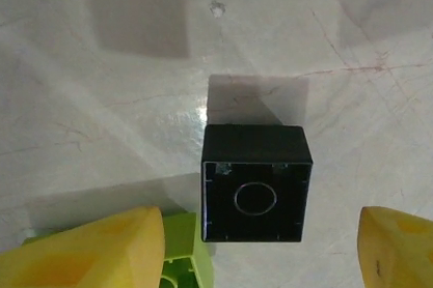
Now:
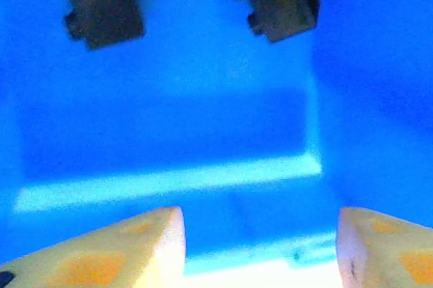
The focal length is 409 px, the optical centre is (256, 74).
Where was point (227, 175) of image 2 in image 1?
out of view
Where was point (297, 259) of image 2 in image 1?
out of view
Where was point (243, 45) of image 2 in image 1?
out of view
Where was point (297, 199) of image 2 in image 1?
out of view
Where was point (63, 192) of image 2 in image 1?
out of view
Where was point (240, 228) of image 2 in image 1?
out of view
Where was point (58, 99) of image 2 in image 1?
out of view
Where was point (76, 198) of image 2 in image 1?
out of view
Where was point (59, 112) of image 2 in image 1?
out of view
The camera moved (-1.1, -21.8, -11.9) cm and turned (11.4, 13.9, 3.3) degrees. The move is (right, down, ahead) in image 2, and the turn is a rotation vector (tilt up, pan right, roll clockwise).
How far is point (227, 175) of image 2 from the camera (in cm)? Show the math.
Same point in image 1: out of view, so can't triangulate
Depth ≈ 18.6 cm
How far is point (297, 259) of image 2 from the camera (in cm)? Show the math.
Same point in image 1: out of view, so can't triangulate
Depth ≈ 15.1 cm
